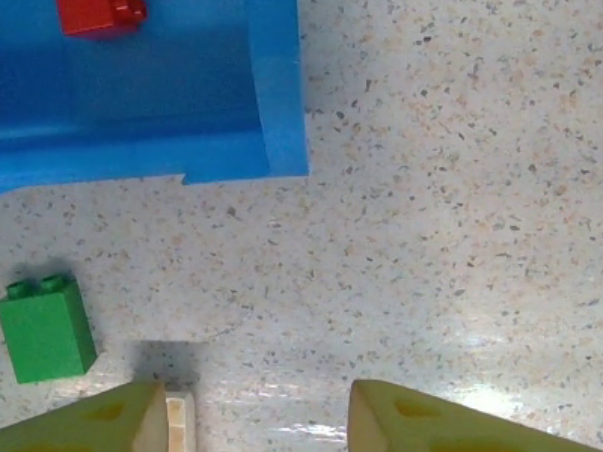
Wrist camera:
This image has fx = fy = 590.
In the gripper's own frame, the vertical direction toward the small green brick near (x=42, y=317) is down.
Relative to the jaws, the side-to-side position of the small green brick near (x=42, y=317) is 0.09m left.
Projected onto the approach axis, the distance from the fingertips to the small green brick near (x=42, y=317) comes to 0.13m.
